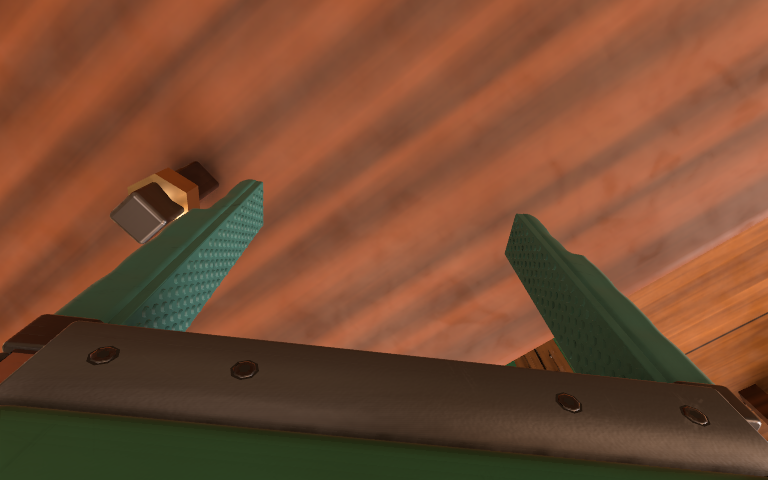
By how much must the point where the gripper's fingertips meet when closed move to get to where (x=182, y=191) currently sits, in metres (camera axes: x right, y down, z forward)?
(-0.122, -0.018, 0.030)

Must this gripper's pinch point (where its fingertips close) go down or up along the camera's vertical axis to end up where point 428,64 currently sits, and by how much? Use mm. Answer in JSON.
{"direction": "up", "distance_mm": 103}

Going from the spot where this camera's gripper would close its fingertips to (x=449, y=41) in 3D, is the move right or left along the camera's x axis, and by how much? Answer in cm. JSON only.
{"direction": "right", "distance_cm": 3.9}

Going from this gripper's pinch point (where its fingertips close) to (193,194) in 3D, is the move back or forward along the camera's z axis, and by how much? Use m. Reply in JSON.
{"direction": "forward", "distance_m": 0.040}

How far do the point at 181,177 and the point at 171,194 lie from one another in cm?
1.8

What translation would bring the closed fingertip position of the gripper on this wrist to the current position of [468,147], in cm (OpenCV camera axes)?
(5.7, -5.4, 7.4)

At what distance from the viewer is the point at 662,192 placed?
0.294 meters

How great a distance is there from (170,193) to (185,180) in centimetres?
1.6

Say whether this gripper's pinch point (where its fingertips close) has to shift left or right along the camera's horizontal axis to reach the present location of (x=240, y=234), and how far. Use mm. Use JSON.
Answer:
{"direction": "left", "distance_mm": 63}

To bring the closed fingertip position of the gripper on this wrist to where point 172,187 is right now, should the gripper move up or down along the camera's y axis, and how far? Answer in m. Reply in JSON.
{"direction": "up", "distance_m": 0.020}

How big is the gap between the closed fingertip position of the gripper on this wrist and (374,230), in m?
0.101

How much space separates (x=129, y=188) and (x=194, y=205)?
0.036 meters

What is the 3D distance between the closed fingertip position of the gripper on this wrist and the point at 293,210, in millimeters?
118

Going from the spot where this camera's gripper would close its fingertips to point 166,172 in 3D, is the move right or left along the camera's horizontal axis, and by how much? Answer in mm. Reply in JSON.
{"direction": "left", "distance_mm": 134}

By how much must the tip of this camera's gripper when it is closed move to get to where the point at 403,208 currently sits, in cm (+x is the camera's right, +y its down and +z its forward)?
(1.2, -1.3, 9.3)

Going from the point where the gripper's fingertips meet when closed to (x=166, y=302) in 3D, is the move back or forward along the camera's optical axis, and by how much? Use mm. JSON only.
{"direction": "back", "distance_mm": 96}

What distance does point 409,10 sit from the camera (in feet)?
0.817

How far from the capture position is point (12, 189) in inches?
11.70

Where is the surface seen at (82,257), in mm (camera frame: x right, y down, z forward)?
(-240, 14, 319)

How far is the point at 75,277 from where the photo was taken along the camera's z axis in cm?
32.7
